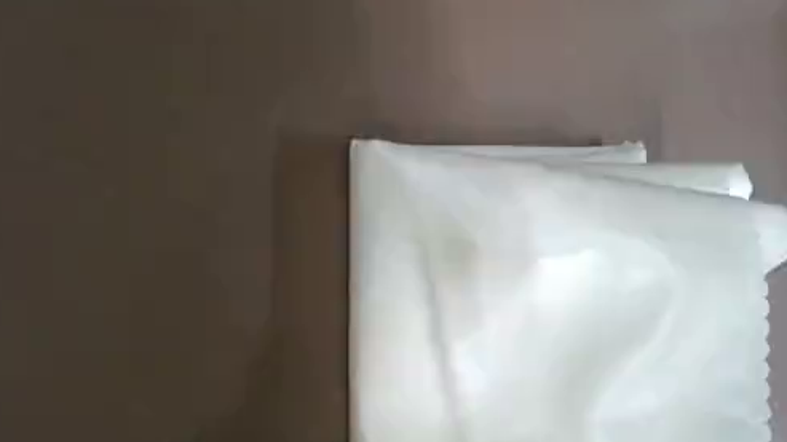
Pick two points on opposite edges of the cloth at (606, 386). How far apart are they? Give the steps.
Real size ~ 15.7 cm
Edge pixels: (350, 386), (768, 386)
Size in pixels = 768 - 350 = 418 px
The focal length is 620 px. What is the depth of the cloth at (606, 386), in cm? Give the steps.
Distance = focal length * real size / size in pixels = 620 * 15.7 / 418 = 23.3 cm
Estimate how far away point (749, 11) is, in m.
0.39
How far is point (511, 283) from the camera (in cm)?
21.4
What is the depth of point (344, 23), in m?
0.23
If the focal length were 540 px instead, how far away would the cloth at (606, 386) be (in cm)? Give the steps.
Distance = focal length * real size / size in pixels = 540 * 15.7 / 418 = 20.3 cm
